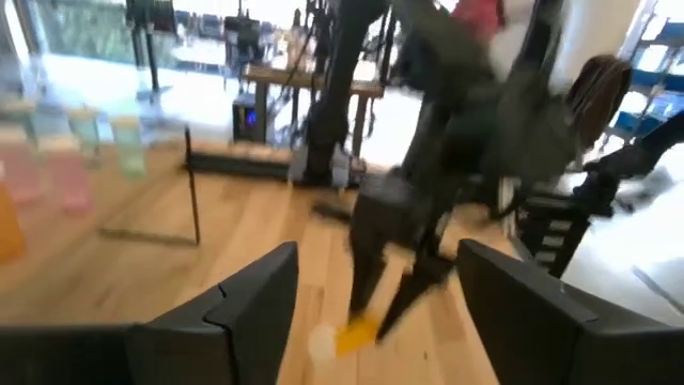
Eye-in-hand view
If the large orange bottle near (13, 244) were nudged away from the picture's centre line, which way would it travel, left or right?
left
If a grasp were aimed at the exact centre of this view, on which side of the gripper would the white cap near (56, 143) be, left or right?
left
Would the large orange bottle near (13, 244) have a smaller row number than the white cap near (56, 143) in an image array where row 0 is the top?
no
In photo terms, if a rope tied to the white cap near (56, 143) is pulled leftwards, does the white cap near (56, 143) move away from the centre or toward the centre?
away from the centre
